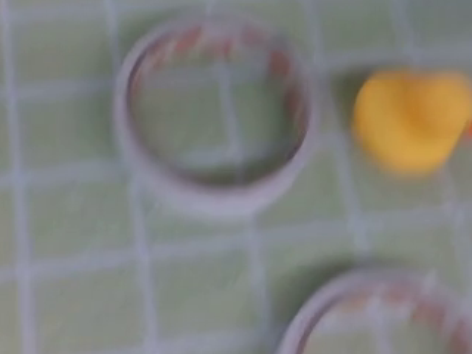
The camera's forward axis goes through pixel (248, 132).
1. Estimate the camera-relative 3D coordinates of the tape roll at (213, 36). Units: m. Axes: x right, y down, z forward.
(-0.018, -0.048, 0.447)
